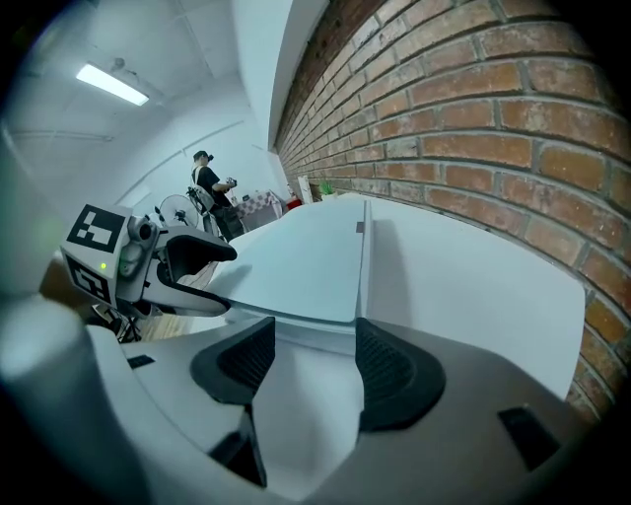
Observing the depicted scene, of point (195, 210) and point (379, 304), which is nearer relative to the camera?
point (379, 304)

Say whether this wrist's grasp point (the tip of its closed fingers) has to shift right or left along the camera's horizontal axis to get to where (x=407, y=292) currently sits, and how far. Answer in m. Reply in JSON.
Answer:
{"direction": "right", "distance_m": 0.135}

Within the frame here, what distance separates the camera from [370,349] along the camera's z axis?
0.223ft

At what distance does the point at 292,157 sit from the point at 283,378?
1.737 metres

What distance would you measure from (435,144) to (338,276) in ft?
1.154

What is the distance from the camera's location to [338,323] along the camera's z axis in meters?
0.107

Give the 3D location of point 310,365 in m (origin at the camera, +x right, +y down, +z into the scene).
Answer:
(-0.005, 0.133, 0.144)

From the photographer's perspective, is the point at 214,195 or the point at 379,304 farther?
the point at 214,195

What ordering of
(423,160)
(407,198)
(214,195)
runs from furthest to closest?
(214,195) → (407,198) → (423,160)

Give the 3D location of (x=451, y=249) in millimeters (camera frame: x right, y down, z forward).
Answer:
(239, 0, 206)

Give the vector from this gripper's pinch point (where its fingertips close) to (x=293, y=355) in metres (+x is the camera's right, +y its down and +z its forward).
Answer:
(-0.019, 0.078, 0.052)

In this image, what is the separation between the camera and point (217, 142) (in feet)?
6.523

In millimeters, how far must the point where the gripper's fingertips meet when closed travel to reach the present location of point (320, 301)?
20

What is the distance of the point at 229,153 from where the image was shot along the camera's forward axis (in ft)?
7.019

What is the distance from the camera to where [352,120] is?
418mm

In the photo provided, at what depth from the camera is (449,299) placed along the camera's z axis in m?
0.147

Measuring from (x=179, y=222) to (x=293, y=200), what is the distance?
7.234 feet

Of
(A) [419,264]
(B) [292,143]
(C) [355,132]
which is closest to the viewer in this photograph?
(A) [419,264]

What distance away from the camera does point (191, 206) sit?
7.517ft

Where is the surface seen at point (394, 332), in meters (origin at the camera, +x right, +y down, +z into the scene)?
(0.040, 0.042, 0.063)

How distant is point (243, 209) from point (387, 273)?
8.022ft

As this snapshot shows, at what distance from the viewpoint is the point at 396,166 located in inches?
14.03

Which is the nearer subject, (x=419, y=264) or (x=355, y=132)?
(x=419, y=264)

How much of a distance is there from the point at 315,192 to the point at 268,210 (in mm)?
1452

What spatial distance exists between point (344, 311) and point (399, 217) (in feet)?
1.094

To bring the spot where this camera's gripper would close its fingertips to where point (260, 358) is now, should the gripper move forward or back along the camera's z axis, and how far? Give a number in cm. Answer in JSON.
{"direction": "back", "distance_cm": 3.5}

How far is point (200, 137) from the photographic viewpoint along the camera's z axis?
6.049 feet
